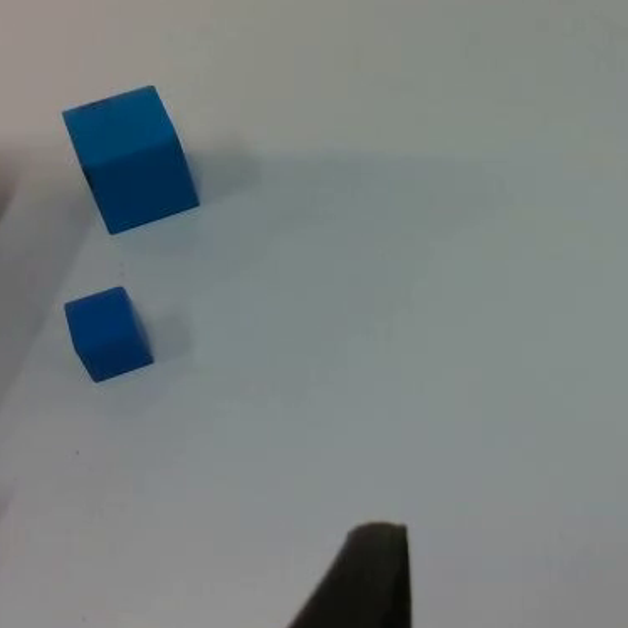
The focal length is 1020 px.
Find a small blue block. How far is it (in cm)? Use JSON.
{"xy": [108, 331], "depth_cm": 46.9}
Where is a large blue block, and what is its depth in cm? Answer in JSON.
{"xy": [130, 158], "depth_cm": 51.3}
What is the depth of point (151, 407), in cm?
47.3
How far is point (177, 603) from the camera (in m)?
0.411
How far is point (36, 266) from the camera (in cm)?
53.3
